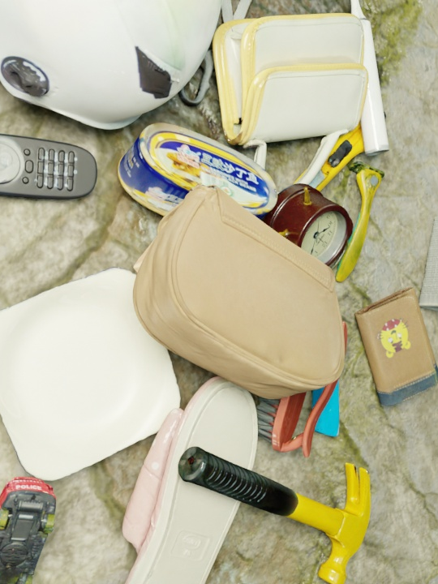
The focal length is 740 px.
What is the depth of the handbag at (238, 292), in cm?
65.8
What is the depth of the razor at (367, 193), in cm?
81.8
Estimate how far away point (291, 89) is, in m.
0.71
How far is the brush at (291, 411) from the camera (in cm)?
75.9
